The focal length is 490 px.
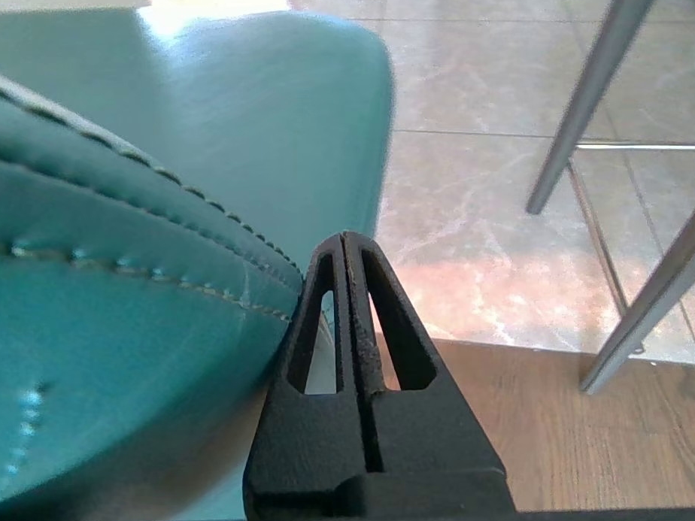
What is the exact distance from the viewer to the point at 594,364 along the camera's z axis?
84.7 centimetres

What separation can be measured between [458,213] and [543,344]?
1.136ft

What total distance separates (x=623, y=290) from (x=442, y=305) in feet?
1.130

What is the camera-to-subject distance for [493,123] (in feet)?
4.329

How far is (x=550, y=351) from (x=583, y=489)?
22.9 cm

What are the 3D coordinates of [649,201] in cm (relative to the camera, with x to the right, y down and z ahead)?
(64.2, -12.5, 110.0)

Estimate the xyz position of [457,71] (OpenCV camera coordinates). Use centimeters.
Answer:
(32.5, -56.6, 148.9)

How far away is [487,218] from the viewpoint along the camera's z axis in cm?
109.5

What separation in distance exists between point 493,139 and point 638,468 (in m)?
0.805

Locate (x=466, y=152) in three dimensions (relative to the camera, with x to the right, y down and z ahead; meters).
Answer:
(0.293, -0.267, 1.243)

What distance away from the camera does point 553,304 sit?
950 mm

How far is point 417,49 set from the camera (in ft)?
5.171

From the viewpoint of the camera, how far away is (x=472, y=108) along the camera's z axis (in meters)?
1.362

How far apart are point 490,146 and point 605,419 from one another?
70.0 cm

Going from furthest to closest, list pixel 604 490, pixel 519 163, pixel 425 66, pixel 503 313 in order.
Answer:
pixel 425 66, pixel 519 163, pixel 503 313, pixel 604 490

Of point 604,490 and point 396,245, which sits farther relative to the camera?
point 396,245

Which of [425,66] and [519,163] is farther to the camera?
[425,66]

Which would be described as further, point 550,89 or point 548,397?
point 550,89

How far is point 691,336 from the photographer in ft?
2.967

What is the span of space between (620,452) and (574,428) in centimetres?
6.7

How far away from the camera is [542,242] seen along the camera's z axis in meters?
1.049

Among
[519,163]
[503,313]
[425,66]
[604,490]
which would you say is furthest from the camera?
[425,66]

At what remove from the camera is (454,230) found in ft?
3.519
